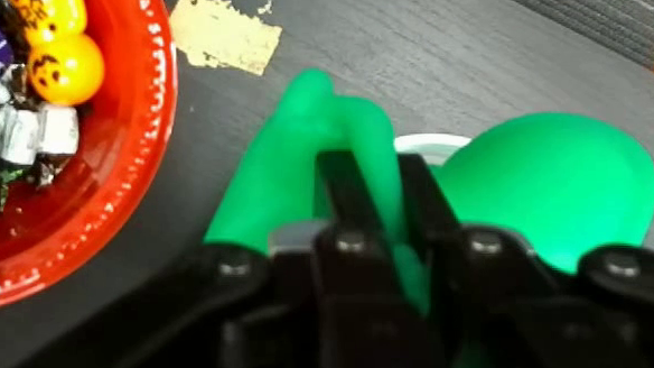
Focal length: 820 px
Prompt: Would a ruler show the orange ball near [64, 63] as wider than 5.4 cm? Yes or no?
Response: No.

